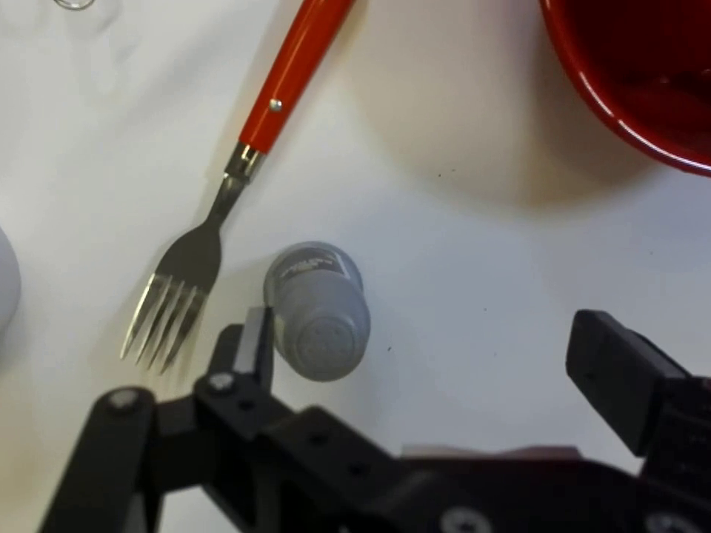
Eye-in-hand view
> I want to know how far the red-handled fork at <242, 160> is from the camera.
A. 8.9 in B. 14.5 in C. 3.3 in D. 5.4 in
A
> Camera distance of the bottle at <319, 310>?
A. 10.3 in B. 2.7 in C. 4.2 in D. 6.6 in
D
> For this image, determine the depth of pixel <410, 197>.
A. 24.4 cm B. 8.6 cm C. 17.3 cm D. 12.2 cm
A
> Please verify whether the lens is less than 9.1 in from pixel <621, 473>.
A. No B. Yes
B
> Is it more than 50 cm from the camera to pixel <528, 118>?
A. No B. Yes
A
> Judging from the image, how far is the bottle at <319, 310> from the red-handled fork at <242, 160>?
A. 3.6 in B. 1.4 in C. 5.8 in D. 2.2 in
A
